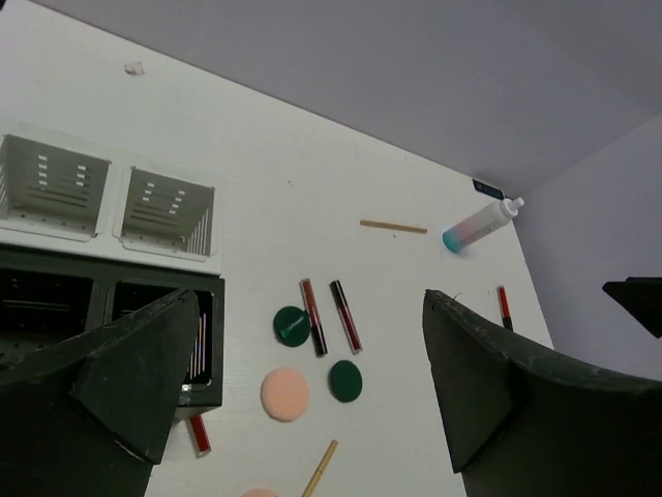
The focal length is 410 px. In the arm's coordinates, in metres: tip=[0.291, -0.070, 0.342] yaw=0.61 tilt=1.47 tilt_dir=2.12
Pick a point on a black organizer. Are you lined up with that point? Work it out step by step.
Black organizer: at (56, 295)
Spot straight below the gripper: (133, 424)
Gap right in the image ≈ -0.093 m
Gap up in the image ≈ 0.073 m
Image right, in the arm's axes = (cos(yaw), sin(yaw)) = (cos(0.61), sin(0.61)) = (0.820, 0.573)
Image up, in the arm's axes = (-sin(yaw), cos(yaw)) = (-0.573, 0.820)
Move = gap right * image right + gap up * image up = -0.093 * (0.820, 0.573) + 0.073 * (-0.573, 0.820) = (-0.118, 0.007) m
New position = tip + move = (0.291, -0.070) + (-0.118, 0.007) = (0.173, -0.063) m
Length of the move = sqrt((-0.118)^2 + 0.007^2) = 0.118 m
Lined up (within 0.02 m)? 0.118 >= 0.02, so no
